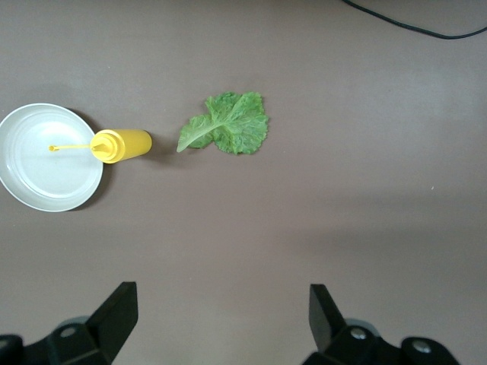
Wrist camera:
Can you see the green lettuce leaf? Yes.
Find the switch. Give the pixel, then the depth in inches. I can't answer that: there isn't a switch in the photo.
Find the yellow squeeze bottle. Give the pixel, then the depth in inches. <122, 144>, 16 inches
